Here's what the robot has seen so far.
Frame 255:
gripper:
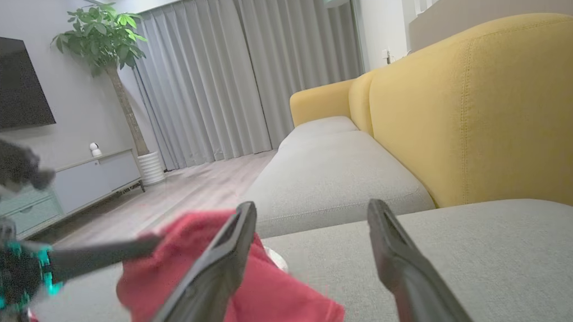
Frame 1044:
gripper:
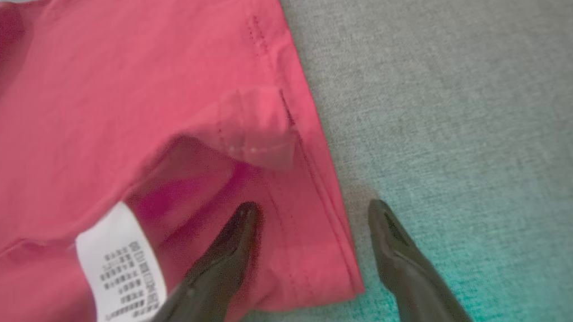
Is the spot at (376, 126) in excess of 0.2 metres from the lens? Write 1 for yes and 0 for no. 0
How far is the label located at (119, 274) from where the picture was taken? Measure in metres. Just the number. 0.08
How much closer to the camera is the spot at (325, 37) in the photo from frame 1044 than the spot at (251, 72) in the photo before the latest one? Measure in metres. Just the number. 3.77
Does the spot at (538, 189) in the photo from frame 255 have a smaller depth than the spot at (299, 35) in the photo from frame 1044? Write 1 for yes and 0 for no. 0
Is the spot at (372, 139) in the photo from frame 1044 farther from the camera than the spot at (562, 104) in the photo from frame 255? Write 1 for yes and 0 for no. 0
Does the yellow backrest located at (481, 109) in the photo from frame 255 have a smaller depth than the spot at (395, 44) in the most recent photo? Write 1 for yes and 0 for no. 0
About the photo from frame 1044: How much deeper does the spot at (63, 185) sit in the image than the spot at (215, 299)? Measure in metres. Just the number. 0.06
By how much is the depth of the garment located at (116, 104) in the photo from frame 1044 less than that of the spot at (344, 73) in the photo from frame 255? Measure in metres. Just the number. 3.62
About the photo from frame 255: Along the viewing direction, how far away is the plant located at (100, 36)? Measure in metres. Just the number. 3.15
